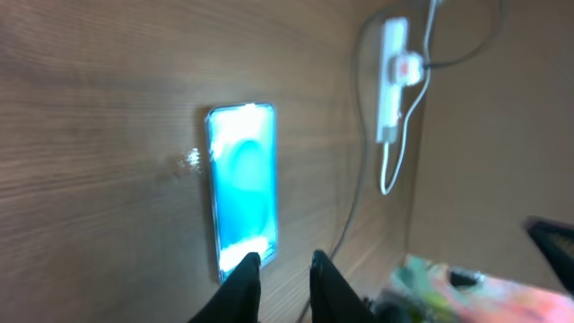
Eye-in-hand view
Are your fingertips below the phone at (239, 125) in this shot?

Yes.

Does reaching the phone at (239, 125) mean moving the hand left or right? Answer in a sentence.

I'd say left.

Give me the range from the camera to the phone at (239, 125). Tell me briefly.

Roughly 22.2 cm.

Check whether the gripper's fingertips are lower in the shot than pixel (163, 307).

No.

